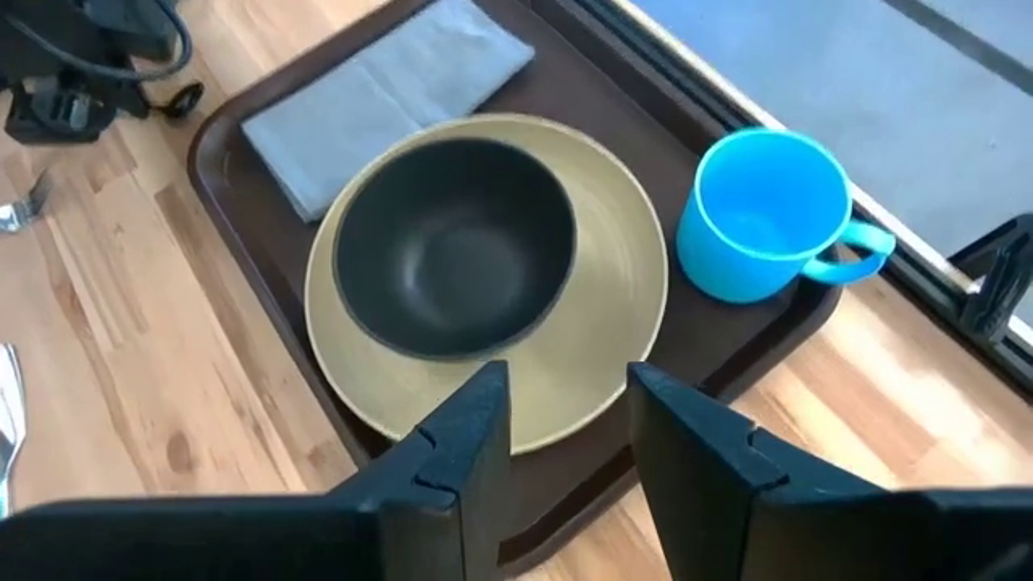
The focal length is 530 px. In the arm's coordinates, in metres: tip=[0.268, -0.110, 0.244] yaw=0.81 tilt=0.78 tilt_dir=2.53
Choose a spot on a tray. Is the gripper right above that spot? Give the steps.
Tray: pixel (586, 86)
Going straight down, the gripper lands at: (600, 476)
Error right in the image: about 0.004 m
Error up in the image: about 0.317 m
Image right, in the arm's axes = (cos(yaw), sin(yaw)) = (cos(0.81), sin(0.81)) = (0.689, 0.724)
Image up, in the arm's axes = (-sin(yaw), cos(yaw)) = (-0.724, 0.689)
Move = error right * image right + error up * image up = 0.004 * (0.689, 0.724) + 0.317 * (-0.724, 0.689) = (-0.227, 0.221) m
Target = tip + move = (0.268, -0.110) + (-0.227, 0.221) = (0.041, 0.111) m
Distance to move = sqrt((-0.227)^2 + 0.221^2) = 0.317 m
Lined up (within 0.02 m)? 0.317 >= 0.02, so no
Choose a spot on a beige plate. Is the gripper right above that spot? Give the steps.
Beige plate: pixel (593, 336)
Going straight down, the gripper lands at: (600, 476)
Error right in the image: about 0.000 m
Error up in the image: about 0.093 m
Image right, in the arm's axes = (cos(yaw), sin(yaw)) = (cos(0.81), sin(0.81)) = (0.689, 0.724)
Image up, in the arm's axes = (-sin(yaw), cos(yaw)) = (-0.724, 0.689)
Move = error right * image right + error up * image up = 0.000 * (0.689, 0.724) + 0.093 * (-0.724, 0.689) = (-0.067, 0.064) m
Target = tip + move = (0.268, -0.110) + (-0.067, 0.064) = (0.201, -0.046) m
Distance to move = sqrt((-0.067)^2 + 0.064^2) = 0.093 m
Lined up (within 0.02 m)? 0.093 >= 0.02, so no
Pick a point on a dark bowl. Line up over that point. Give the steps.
Dark bowl: pixel (457, 233)
Going straight down, the gripper lands at: (600, 476)
Error right in the image: about -0.093 m
Error up in the image: about 0.164 m
Image right, in the arm's axes = (cos(yaw), sin(yaw)) = (cos(0.81), sin(0.81)) = (0.689, 0.724)
Image up, in the arm's axes = (-sin(yaw), cos(yaw)) = (-0.724, 0.689)
Move = error right * image right + error up * image up = -0.093 * (0.689, 0.724) + 0.164 * (-0.724, 0.689) = (-0.183, 0.046) m
Target = tip + move = (0.268, -0.110) + (-0.183, 0.046) = (0.085, -0.064) m
Distance to move = sqrt((-0.183)^2 + 0.046^2) = 0.189 m
Lined up before moving (within 0.02 m)? 0.189 >= 0.02, so no
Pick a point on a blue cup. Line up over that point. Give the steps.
Blue cup: pixel (765, 217)
Going straight down, the gripper lands at: (600, 476)
Error right in the image: about 0.122 m
Error up in the image: about 0.169 m
Image right, in the arm's axes = (cos(yaw), sin(yaw)) = (cos(0.81), sin(0.81)) = (0.689, 0.724)
Image up, in the arm's axes = (-sin(yaw), cos(yaw)) = (-0.724, 0.689)
Move = error right * image right + error up * image up = 0.122 * (0.689, 0.724) + 0.169 * (-0.724, 0.689) = (-0.038, 0.205) m
Target = tip + move = (0.268, -0.110) + (-0.038, 0.205) = (0.230, 0.095) m
Distance to move = sqrt((-0.038)^2 + 0.205^2) = 0.208 m
Lined up before moving (within 0.02 m)? 0.208 >= 0.02, so no
